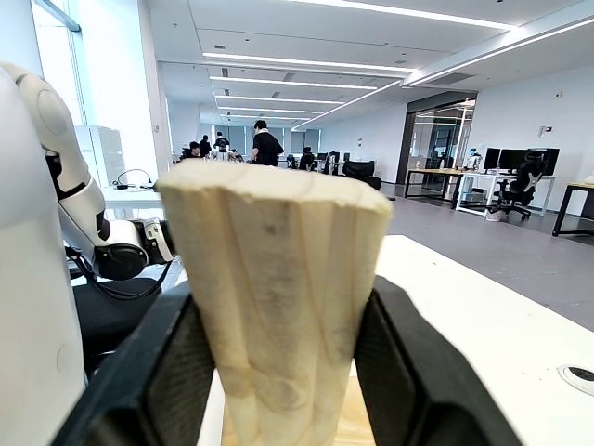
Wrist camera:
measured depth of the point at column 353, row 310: 7 centimetres
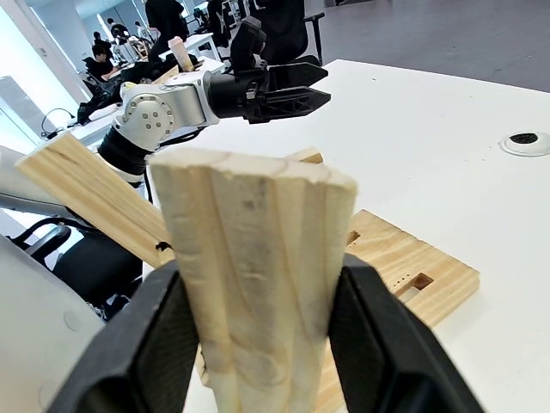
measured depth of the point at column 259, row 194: 6 centimetres
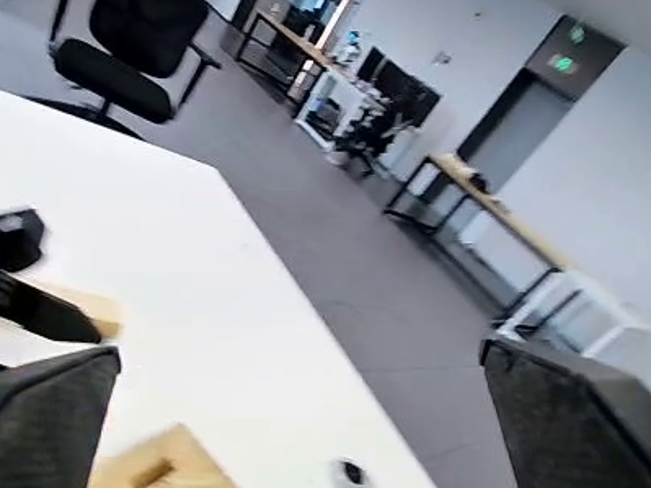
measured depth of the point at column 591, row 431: 6 centimetres
